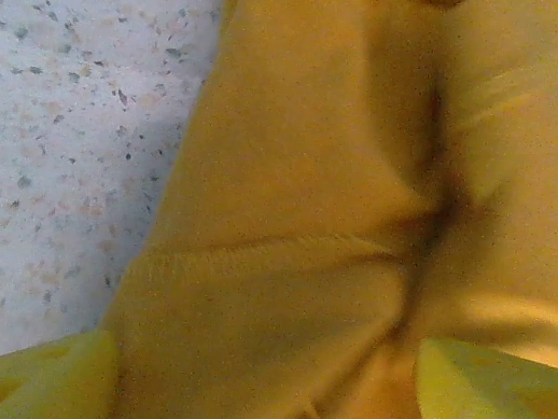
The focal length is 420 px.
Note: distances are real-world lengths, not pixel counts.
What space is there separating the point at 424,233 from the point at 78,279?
0.100 m

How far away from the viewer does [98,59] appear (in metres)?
0.115

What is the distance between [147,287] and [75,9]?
80mm

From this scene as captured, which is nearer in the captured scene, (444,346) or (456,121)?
(444,346)

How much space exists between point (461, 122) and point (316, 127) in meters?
0.037

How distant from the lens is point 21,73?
0.111 m

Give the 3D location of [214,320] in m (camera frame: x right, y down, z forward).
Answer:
(-0.014, 0.024, 0.091)

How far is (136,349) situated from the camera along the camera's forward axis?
0.292ft

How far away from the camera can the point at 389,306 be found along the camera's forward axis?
102mm

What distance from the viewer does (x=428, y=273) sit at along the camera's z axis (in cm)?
10.5

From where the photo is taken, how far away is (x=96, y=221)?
0.121 m

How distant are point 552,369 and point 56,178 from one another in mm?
125

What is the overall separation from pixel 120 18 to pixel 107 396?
9.9cm

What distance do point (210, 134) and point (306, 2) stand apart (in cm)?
4.1

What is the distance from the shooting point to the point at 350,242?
10.5cm

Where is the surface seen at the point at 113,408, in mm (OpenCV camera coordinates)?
(-35, 43, 88)

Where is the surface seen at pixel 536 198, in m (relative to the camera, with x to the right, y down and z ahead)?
(0.062, -0.003, 0.102)

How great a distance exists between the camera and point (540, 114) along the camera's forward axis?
103 mm

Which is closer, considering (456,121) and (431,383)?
(431,383)

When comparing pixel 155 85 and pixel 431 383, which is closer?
pixel 431 383

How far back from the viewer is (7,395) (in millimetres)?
71
